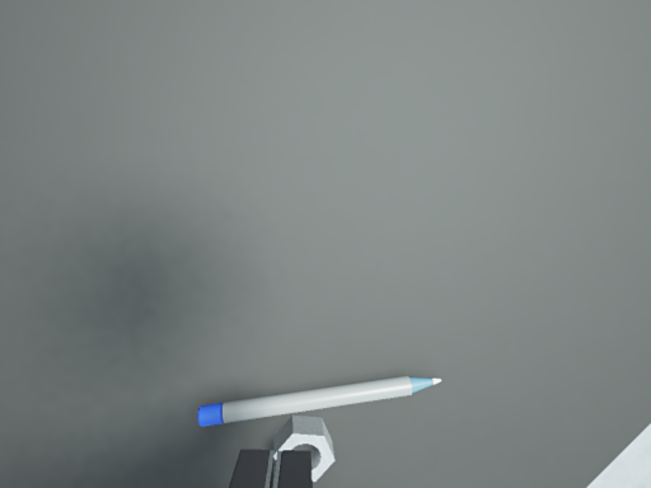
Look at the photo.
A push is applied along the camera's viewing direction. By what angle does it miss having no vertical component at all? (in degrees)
around 76°
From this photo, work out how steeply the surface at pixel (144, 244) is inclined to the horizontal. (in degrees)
around 0°
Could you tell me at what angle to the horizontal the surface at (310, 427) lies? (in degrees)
around 90°
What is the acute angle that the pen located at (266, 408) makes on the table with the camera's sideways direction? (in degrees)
around 6°
